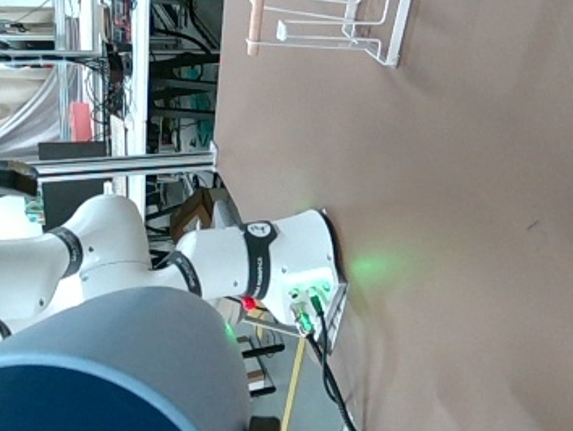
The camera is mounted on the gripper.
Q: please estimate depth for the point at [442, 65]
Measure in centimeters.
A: Looks like 74.5 centimeters.
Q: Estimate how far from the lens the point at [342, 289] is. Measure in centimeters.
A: About 104.0 centimeters from the camera.
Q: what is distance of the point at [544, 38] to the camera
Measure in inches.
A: Roughly 23.3 inches.
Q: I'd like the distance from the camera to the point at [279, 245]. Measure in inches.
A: Depth: 41.7 inches.
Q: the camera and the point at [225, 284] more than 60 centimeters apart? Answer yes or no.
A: Yes
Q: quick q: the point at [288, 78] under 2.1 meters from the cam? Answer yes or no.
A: Yes
